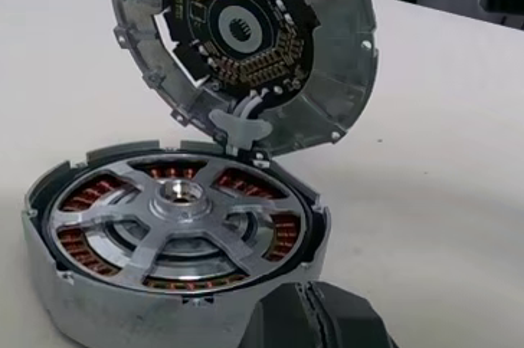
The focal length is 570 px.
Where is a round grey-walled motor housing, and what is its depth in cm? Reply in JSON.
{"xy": [159, 324], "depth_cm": 14.8}
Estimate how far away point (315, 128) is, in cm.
17.9
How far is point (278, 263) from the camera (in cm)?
15.8
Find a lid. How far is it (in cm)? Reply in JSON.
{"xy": [245, 15], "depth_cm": 16.2}
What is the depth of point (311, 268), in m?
0.164
